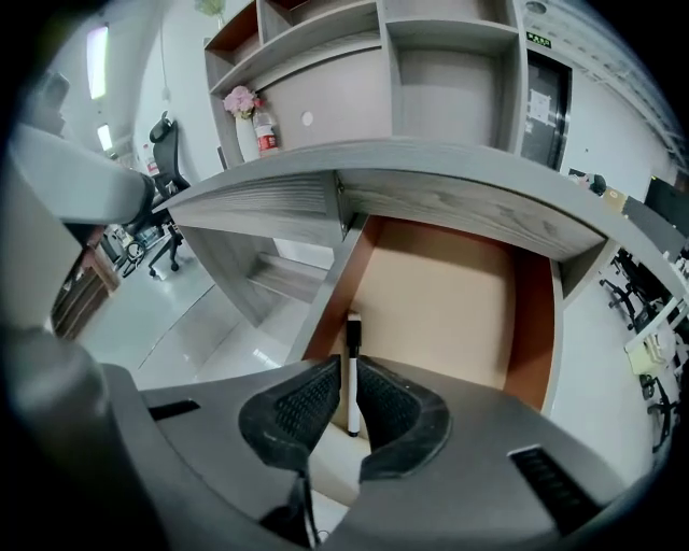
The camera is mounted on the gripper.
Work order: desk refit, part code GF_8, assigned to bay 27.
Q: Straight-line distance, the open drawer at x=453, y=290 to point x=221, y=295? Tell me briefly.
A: Just about 934 millimetres.
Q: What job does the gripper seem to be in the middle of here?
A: It seems to be putting a marker pen into the desk drawer or taking it out.
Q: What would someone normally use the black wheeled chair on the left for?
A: It is normally used for sitting on, usually while working at a desk.
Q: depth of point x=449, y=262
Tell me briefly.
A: 158 millimetres.
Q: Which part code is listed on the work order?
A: The part code listed is GF_8.
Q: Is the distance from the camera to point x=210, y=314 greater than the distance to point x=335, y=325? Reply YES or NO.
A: YES
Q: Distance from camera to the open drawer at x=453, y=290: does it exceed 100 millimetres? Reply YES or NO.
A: YES
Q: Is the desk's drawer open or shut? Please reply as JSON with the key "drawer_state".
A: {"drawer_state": "open"}
